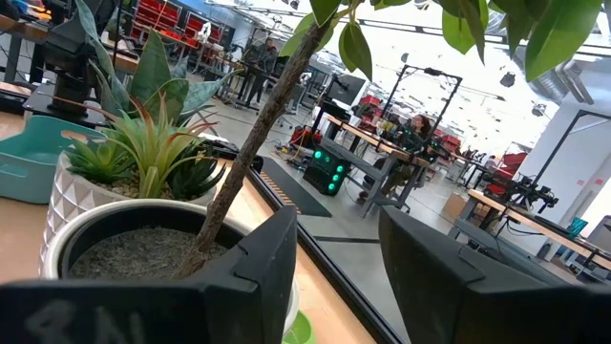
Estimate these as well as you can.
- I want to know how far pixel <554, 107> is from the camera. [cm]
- 367.9 centimetres from the camera.
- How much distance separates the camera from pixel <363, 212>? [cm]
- Approximately 263.1 centimetres.
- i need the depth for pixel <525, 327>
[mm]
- The camera is 45 millimetres from pixel <525, 327>.
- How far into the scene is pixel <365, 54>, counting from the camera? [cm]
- Looks like 16.8 centimetres.
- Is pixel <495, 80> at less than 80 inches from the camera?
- Nope
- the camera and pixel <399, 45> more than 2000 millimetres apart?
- Yep
